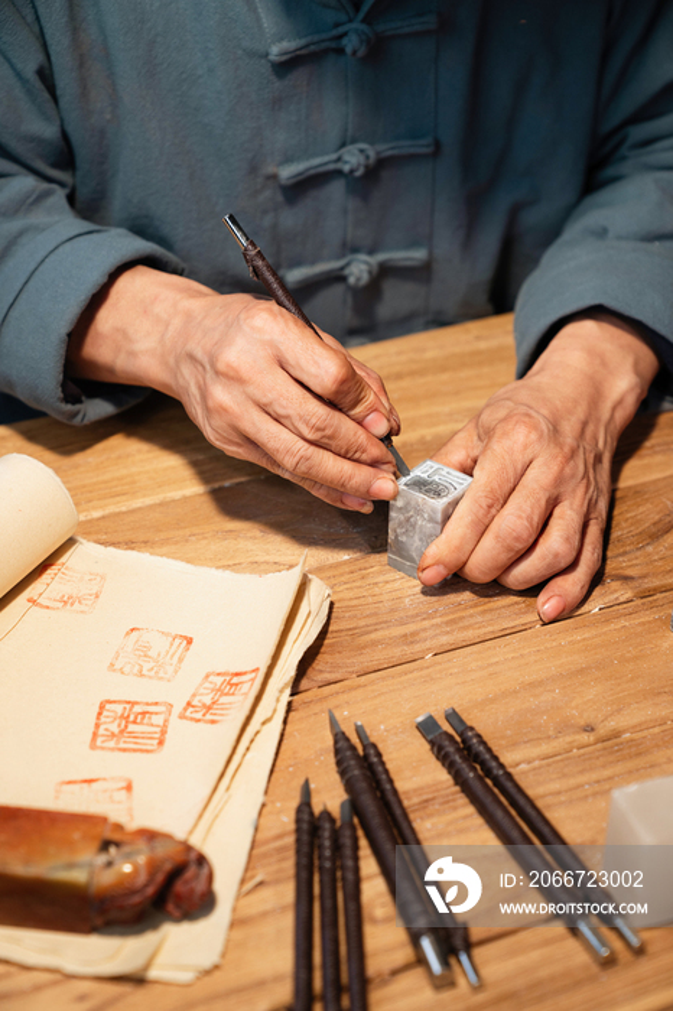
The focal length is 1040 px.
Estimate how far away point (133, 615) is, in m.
0.44
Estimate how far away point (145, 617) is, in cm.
43.8
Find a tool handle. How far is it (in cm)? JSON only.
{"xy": [410, 838], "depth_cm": 35.5}
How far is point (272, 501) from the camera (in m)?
0.52
